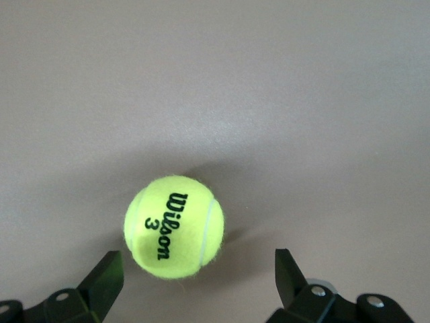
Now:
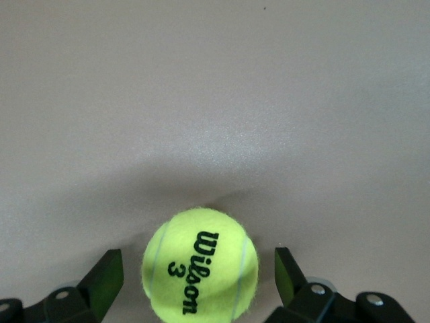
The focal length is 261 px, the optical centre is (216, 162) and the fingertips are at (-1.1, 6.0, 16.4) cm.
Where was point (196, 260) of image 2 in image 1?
[167, 216]
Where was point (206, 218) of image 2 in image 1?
[178, 182]
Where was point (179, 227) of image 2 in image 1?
[154, 190]
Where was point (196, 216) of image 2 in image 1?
[169, 181]
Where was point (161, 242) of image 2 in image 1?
[139, 203]
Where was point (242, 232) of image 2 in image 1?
[210, 195]
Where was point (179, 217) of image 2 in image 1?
[155, 182]
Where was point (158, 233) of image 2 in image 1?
[137, 196]
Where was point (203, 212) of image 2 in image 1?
[176, 178]
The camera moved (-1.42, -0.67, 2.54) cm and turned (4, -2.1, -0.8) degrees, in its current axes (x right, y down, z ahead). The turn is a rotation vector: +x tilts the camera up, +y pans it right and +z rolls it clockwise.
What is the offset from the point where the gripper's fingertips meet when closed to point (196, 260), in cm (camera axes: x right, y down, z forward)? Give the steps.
Match in image 1: (167, 216)
Lens distortion: small
With the camera's turn undone = (167, 216) rotated by (-4, 2.1, 0.8) degrees = (175, 234)
Shift in y = 234 - 260 = -26 px
Pixels from centre = 234 - 162 = 72 px
Depth = (focal length * move down - pixels from centre * move ahead) / shift = (261 * (-0.67) - 72 * 2.54) / (-26) = (-174.87 - 182.88) / (-26) = -357.75 / (-26) = 13.8 cm
Right of the camera = (x - centre x) * depth / focal length = (196 - 216) * 13.8 / 261 = -1.1 cm
Down from the camera = (y - centre y) * depth / focal length = (260 - 162) * 13.8 / 261 = 5.2 cm
From the fingertips = (right, down, depth) - fingertips = (-1.1, 5.2, 13.8) - (-1.1, 6.0, 16.4) = (0.0, -0.8, -2.6) cm
Between the fingers? maybe
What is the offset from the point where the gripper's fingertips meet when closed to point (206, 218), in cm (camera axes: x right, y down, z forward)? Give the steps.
Match in image 1: (178, 182)
Lens distortion: small
With the camera's turn undone = (178, 182) rotated by (-4, 2.1, 0.8) degrees = (187, 200)
Shift in x = 187 - 206 = -19 px
Pixels from centre = 187 - 216 = -29 px
Depth = (focal length * move right - pixels from centre * move ahead) / shift = (261 * (-1.42) - (-29) * 2.54) / (-19) = (-370.62 - (-73.66)) / (-19) = -296.96 / (-19) = 15.6 cm
Right of the camera = (x - centre x) * depth / focal length = (206 - 216) * 15.6 / 261 = -0.6 cm
Down from the camera = (y - centre y) * depth / focal length = (218 - 162) * 15.6 / 261 = 3.3 cm
From the fingertips = (right, down, depth) - fingertips = (-0.6, 3.3, 15.6) - (-1.1, 6.0, 16.4) = (0.5, -2.7, -0.8) cm
Between the fingers? no
